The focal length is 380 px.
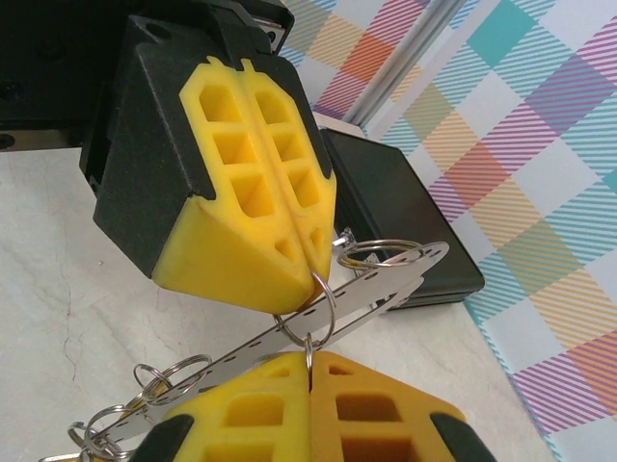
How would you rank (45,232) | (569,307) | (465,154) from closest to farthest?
(45,232) → (569,307) → (465,154)

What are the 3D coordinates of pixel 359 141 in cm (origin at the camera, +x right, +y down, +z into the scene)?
(9.1, -15.1, 62.7)

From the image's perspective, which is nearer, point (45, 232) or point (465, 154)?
point (45, 232)

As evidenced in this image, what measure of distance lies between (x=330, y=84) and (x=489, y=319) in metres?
0.552

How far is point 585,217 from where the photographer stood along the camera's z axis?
20.86 inches

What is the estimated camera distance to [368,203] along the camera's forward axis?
516 mm

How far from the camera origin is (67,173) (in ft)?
1.216

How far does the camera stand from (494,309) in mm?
617

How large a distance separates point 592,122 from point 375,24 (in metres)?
0.410

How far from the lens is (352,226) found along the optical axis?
51.2 cm

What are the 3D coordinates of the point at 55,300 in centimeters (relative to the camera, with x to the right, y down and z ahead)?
(-19.5, 5.4, 29.4)

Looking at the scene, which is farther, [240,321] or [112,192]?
[240,321]

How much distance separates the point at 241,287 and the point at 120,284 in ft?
0.919

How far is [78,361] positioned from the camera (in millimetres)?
278

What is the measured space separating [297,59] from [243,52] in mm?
685

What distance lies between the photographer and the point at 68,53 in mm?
90

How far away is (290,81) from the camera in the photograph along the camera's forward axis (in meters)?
0.115
